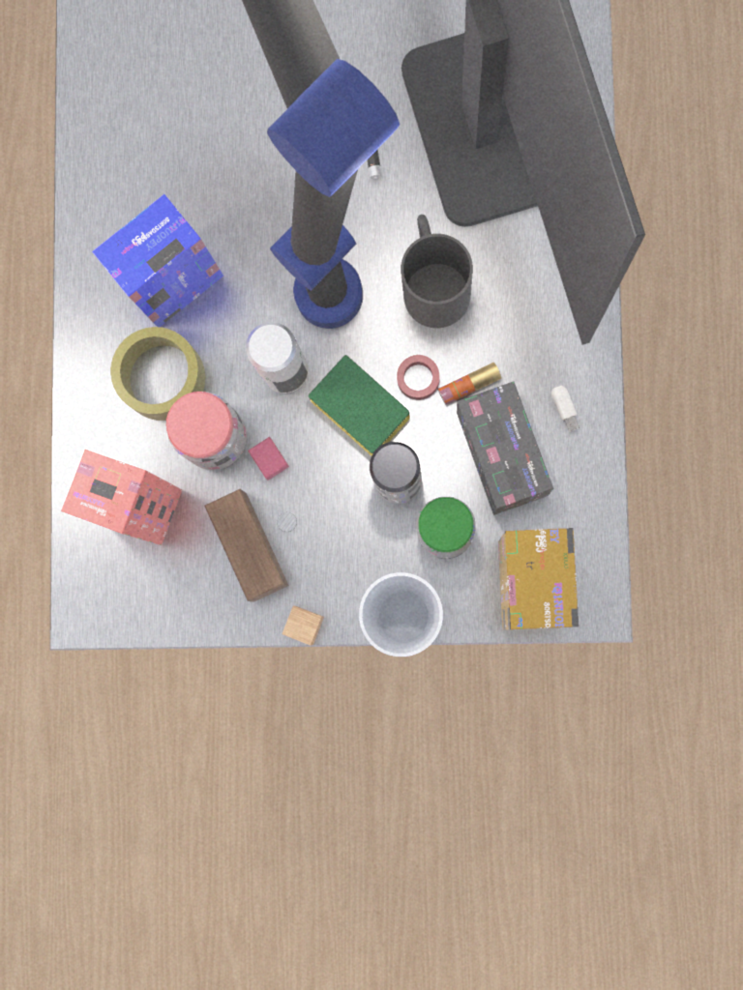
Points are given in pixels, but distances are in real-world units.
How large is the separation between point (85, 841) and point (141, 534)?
0.951 m

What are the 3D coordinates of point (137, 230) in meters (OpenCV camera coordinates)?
(-0.243, -0.275, 1.382)

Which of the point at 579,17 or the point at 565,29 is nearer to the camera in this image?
the point at 565,29

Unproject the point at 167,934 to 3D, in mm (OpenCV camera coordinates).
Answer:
(-327, 706, 2132)

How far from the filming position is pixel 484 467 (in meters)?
1.408

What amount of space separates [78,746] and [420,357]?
1036mm

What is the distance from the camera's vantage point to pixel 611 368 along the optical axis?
149.2 cm

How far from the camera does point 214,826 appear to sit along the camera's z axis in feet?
7.038

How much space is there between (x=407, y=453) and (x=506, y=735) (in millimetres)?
905

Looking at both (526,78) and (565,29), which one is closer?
(565,29)

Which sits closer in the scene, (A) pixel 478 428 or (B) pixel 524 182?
(A) pixel 478 428

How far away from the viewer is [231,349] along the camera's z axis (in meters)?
1.517

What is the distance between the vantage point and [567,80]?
1055 mm

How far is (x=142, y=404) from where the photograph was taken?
4.811ft

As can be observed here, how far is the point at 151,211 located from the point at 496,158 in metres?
0.404

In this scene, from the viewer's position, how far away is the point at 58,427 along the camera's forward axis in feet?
4.980

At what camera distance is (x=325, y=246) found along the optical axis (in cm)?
119.1
